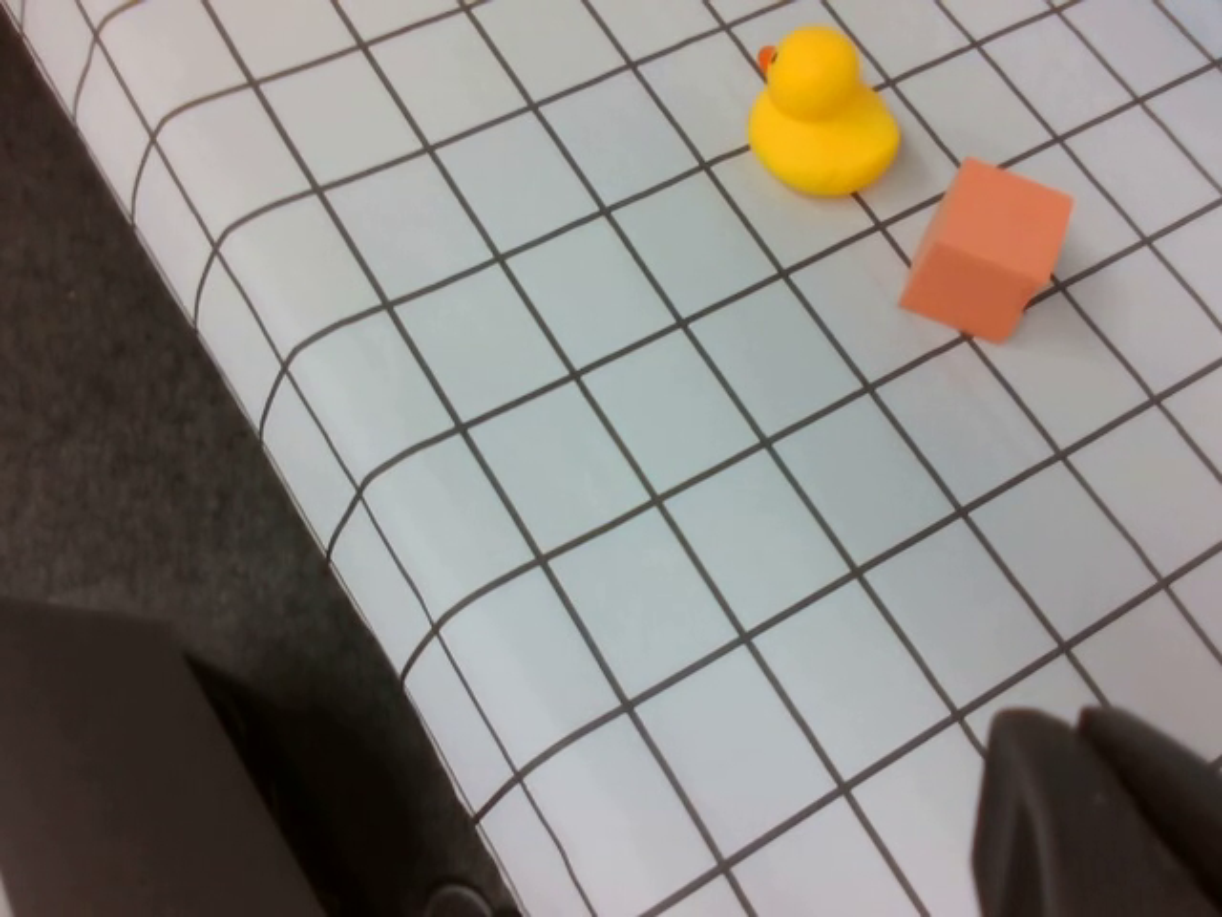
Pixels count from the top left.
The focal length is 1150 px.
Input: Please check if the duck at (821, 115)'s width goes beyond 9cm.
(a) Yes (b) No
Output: (b) No
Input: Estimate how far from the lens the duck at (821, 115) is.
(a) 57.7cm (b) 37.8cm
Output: (b) 37.8cm
